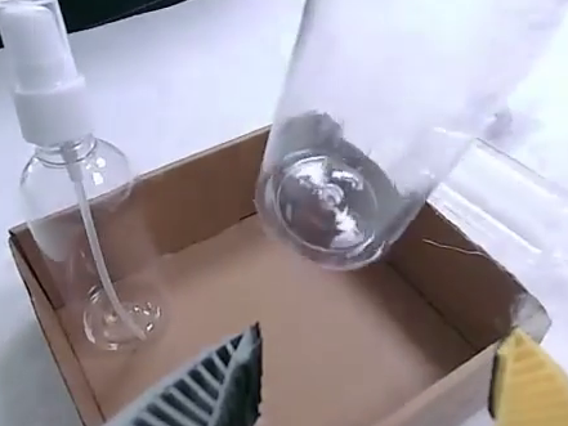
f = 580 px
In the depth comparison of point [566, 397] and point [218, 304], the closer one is point [566, 397].
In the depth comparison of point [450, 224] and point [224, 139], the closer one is point [450, 224].
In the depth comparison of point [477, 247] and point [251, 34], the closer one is point [477, 247].
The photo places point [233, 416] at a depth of 104mm.
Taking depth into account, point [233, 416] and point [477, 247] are 167mm apart.
